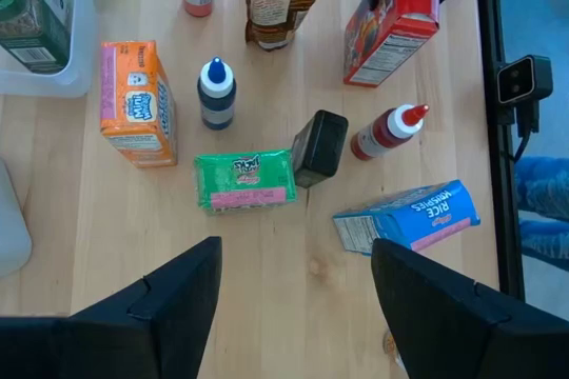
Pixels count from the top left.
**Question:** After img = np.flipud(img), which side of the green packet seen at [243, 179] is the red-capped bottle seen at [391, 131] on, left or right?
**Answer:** Right

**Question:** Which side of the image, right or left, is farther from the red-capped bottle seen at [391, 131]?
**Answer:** Left

